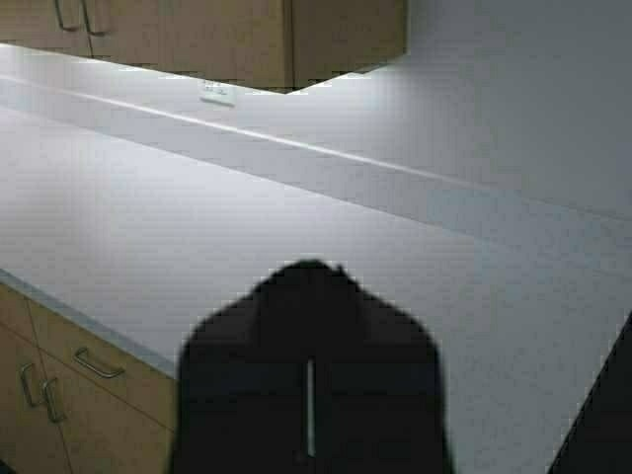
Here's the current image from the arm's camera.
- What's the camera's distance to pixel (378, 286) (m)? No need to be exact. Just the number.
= 1.00
